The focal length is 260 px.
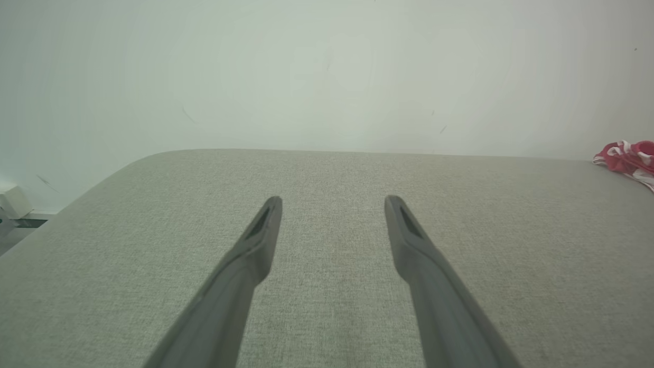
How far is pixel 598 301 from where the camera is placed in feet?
0.625

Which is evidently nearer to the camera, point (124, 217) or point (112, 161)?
point (124, 217)

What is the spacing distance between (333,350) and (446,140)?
0.578 metres

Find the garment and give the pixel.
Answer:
[639,159]

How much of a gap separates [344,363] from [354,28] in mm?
562

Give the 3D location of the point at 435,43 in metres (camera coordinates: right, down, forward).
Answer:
(0.221, -0.288, 0.527)

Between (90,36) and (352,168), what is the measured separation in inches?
24.23

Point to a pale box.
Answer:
(10, 201)

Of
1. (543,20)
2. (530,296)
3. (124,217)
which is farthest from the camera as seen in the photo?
(543,20)

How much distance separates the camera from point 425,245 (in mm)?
79

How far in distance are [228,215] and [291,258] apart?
98 millimetres

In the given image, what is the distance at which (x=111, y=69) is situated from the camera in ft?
1.792

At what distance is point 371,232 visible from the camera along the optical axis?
25.3 centimetres

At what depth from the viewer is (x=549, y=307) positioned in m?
0.187

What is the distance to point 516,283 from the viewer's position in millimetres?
205

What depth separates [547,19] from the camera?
0.499 meters

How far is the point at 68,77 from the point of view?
1.811 feet

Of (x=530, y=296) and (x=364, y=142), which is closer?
(x=530, y=296)

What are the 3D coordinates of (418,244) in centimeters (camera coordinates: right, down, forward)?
(2.9, 1.9, 8.0)
